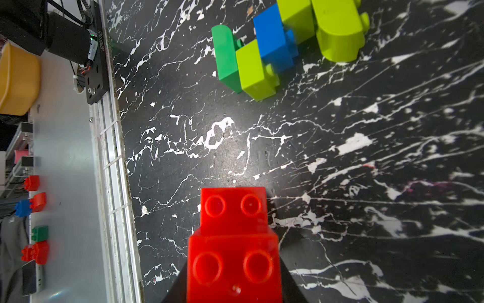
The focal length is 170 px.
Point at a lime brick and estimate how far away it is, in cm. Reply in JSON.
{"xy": [259, 79], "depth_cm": 12.5}
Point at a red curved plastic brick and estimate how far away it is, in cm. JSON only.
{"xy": [234, 266], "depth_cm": 5.5}
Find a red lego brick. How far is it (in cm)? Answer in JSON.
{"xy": [39, 200], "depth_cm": 44.8}
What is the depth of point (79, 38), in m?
0.308
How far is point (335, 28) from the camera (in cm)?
10.2
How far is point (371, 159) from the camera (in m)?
0.115
